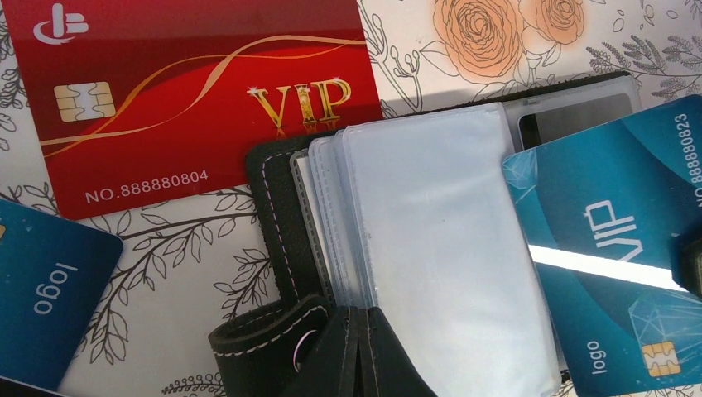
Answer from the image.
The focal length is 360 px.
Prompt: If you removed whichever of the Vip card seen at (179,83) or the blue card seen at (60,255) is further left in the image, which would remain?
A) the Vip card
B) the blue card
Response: A)

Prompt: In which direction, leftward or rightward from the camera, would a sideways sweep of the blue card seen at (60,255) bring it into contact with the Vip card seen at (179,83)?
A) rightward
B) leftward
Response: A)

